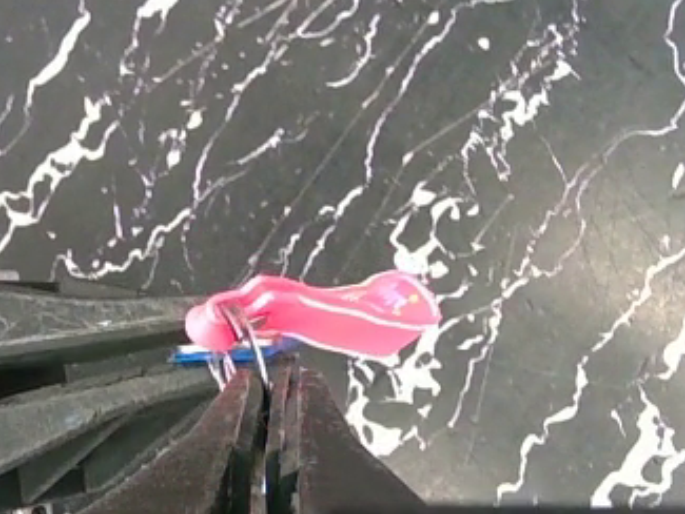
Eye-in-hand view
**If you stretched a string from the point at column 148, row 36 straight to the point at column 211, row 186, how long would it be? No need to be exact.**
~0.09 meters

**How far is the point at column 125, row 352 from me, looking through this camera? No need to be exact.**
~0.19 meters

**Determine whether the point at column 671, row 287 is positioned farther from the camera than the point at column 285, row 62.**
No

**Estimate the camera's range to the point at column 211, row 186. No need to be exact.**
~0.42 meters

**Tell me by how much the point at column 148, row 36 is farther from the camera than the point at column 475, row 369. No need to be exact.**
~0.07 meters

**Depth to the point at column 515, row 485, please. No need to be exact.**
~0.36 meters

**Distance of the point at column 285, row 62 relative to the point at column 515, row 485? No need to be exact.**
~0.23 meters

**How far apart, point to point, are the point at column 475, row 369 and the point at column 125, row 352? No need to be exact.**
~0.21 meters

